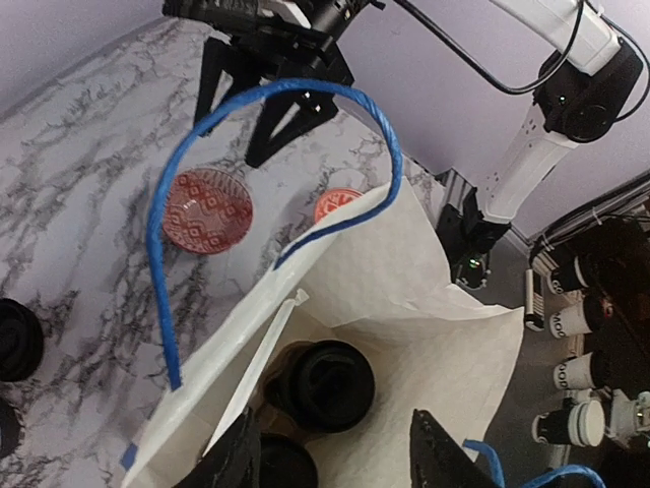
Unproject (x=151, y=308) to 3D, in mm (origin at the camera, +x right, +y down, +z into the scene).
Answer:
(-215, 69, 369)

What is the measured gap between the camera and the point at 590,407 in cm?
45.1

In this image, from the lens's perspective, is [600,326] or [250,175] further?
[600,326]

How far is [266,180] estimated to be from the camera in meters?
0.509

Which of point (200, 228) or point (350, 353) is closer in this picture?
point (350, 353)

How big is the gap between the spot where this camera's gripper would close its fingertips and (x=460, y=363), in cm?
17.9

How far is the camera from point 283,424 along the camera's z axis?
1.097 feet

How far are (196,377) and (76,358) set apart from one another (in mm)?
297

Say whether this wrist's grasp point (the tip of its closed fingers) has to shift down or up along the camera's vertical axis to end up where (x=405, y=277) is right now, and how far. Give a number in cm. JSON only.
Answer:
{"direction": "up", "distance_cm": 3.4}

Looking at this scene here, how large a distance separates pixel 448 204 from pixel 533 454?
21.51 inches

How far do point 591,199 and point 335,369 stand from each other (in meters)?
0.680

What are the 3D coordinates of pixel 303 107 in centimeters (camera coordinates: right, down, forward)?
(-2.1, -10.6, 23.9)

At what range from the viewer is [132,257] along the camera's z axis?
380mm

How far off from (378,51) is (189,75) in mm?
368

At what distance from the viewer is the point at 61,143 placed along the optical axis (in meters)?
0.383

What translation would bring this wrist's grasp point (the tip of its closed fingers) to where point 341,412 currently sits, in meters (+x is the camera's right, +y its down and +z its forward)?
(0.008, 0.093, 0.195)

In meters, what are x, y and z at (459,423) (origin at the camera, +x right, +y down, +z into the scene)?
(0.086, 0.115, 0.198)

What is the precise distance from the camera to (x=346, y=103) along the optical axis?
2.264ft

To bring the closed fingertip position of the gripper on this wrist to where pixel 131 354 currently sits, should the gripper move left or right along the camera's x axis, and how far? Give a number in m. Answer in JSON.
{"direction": "left", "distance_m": 0.231}

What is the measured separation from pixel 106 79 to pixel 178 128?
0.599 ft

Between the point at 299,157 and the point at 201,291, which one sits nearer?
the point at 201,291

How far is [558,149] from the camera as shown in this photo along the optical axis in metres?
0.329

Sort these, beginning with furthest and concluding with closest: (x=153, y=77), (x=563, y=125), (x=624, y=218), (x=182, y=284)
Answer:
(x=624, y=218), (x=153, y=77), (x=182, y=284), (x=563, y=125)

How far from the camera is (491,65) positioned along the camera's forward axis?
523mm

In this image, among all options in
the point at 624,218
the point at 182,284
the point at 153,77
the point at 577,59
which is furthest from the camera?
the point at 624,218

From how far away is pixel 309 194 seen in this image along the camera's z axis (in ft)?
1.741

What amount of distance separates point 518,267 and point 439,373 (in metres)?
0.570
